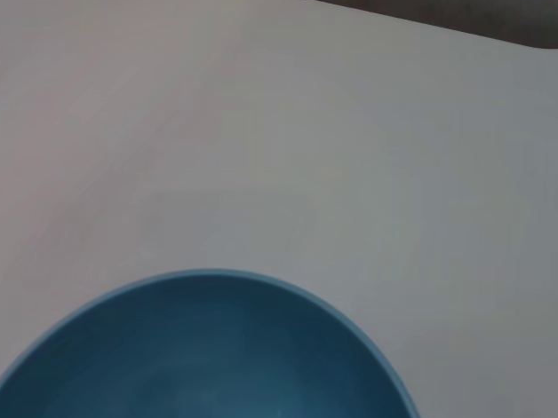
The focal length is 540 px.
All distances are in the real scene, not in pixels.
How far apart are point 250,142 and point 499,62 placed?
0.684ft

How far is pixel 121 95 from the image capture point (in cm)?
39.6

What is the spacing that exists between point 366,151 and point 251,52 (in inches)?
5.18

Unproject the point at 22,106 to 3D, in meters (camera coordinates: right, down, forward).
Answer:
(-0.182, -0.073, 0.388)

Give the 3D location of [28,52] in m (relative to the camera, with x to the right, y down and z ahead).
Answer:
(-0.193, -0.121, 0.422)

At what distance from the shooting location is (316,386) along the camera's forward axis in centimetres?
24.7

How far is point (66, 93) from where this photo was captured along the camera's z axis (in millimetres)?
396

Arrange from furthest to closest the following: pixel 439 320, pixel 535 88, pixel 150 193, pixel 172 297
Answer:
pixel 535 88 → pixel 150 193 → pixel 439 320 → pixel 172 297

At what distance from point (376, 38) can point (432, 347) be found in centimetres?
26.1

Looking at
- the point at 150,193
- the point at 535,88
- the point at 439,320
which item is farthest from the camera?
the point at 535,88

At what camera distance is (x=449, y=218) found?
1.092ft

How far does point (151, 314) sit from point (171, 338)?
18 mm

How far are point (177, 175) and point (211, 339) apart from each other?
0.442 ft

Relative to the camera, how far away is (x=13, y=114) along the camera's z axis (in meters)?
0.383

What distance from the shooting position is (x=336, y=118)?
0.384m

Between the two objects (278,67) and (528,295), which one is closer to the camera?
(528,295)

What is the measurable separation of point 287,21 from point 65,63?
0.587ft

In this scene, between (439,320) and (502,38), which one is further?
(502,38)

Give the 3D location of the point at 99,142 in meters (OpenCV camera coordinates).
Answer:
(-0.122, -0.045, 0.369)

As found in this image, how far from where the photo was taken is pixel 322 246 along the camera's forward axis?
1.050 feet

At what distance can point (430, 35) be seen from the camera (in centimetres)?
43.8

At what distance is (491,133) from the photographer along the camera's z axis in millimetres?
375
